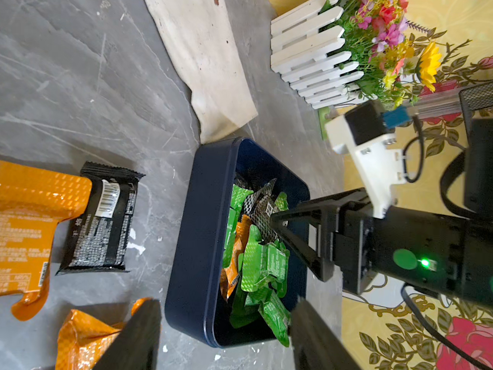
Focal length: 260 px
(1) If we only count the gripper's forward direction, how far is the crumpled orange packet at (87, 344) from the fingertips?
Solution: approx. 43 mm
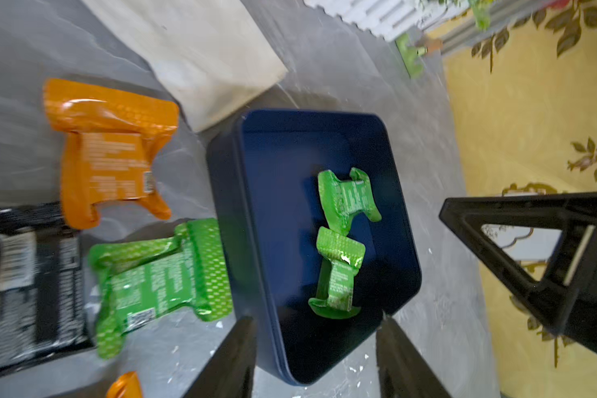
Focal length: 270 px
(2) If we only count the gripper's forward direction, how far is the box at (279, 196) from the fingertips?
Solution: approx. 163 mm
